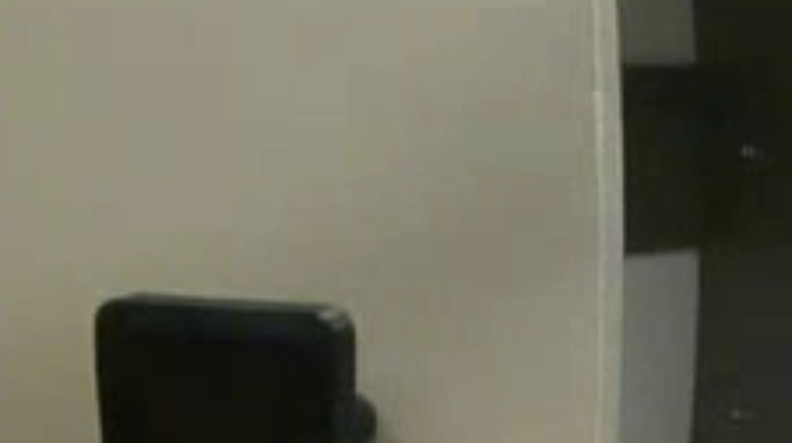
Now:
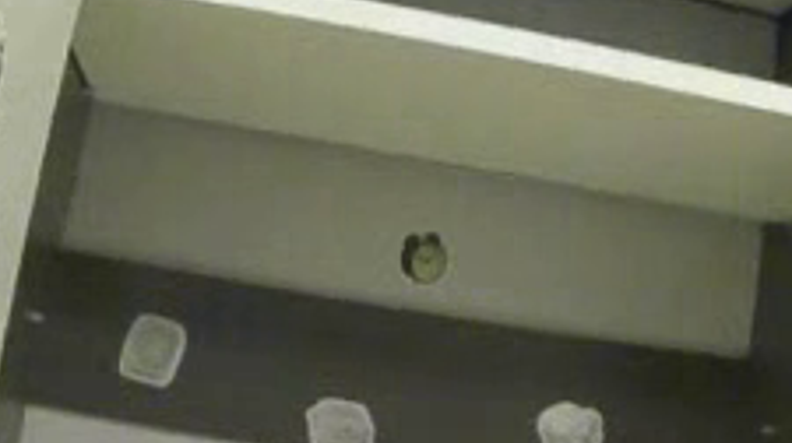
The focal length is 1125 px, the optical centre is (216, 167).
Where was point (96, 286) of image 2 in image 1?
out of view
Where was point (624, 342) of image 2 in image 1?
hidden
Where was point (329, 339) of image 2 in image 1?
hidden
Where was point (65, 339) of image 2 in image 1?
out of view
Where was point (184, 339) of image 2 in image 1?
out of view
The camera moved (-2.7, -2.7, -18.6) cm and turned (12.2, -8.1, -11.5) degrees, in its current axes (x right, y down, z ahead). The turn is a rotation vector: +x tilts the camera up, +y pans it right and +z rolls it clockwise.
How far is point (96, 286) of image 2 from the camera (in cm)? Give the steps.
Same point in image 1: out of view, so can't triangulate
Estimated depth ≈ 76.5 cm
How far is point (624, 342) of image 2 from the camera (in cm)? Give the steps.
Same point in image 1: hidden, so can't triangulate
Estimated depth ≈ 76.0 cm
